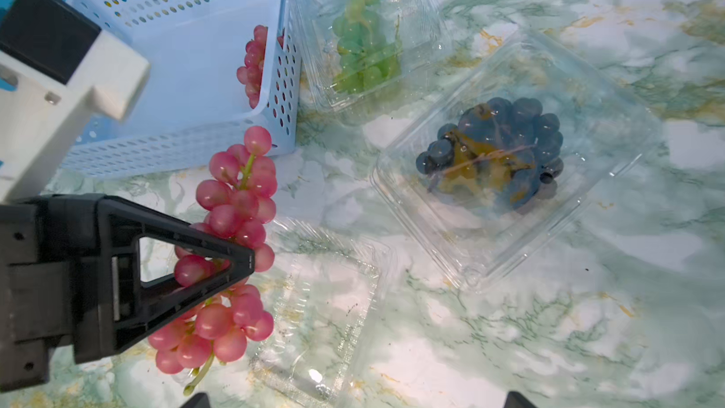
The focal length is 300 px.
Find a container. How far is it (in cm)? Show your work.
Location: (484, 208)
Opposite edges: (415, 237), (601, 75)
Span in the image = sqrt((601 - 415)^2 + (237 - 75)^2) = 247 px
Actual span: about 22.3 cm
Distance = focal length * actual span / span in the image = 300 * 22.3 / 247 = 27.1 cm
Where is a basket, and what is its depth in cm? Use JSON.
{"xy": [188, 21], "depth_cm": 45.3}
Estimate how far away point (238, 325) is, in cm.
17.8
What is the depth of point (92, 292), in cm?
12.9
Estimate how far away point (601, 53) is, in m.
0.283
